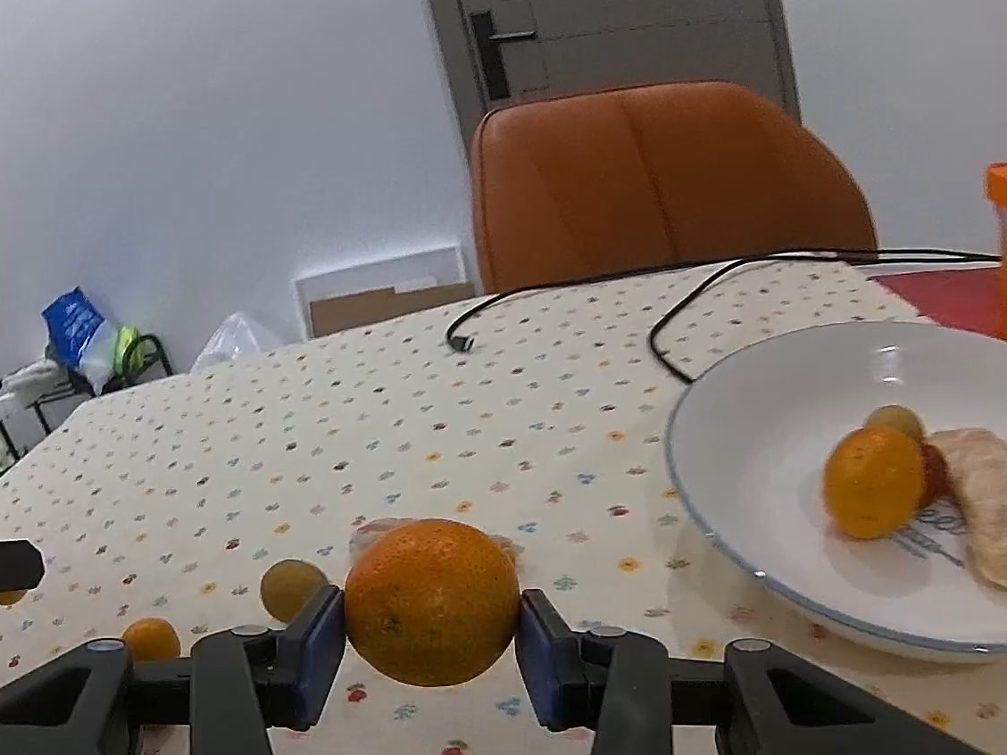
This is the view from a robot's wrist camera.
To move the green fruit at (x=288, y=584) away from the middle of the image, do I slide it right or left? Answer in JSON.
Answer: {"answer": "left"}
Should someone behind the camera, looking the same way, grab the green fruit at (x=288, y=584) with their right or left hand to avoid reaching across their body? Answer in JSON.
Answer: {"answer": "left"}
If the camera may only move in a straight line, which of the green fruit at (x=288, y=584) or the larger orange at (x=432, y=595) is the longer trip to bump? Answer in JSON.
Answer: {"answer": "the green fruit"}
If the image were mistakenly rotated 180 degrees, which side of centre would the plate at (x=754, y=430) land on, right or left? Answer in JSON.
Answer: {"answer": "left"}
